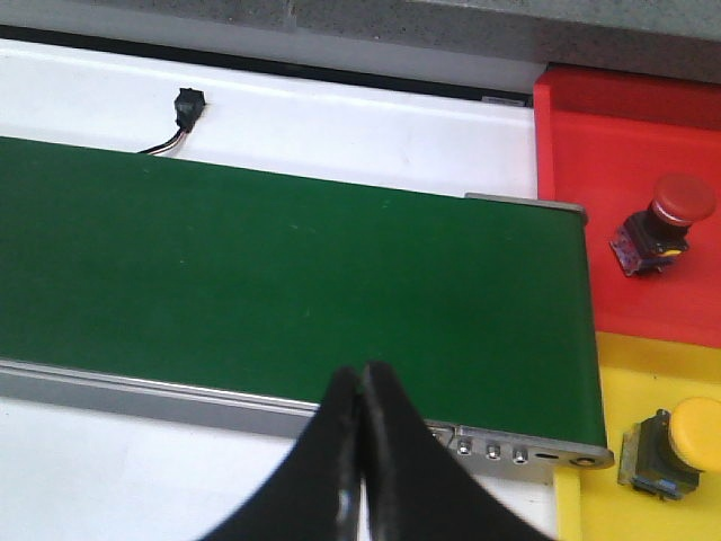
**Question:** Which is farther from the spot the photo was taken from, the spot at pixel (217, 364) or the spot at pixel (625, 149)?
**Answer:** the spot at pixel (625, 149)

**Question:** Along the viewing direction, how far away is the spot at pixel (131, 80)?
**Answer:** 19.7 inches

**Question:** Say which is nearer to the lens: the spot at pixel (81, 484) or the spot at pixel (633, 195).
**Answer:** the spot at pixel (81, 484)

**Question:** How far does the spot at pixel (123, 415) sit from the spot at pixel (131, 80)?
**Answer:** 12.1 inches

